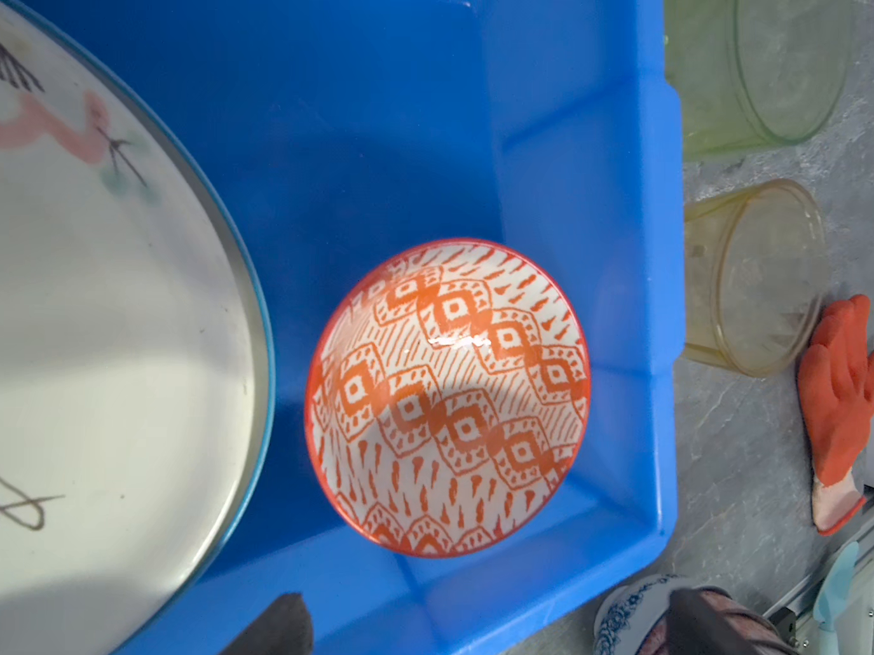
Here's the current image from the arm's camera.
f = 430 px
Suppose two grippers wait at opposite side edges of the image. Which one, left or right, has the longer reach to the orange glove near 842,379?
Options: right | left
left
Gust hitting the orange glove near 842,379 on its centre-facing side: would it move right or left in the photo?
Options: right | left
right
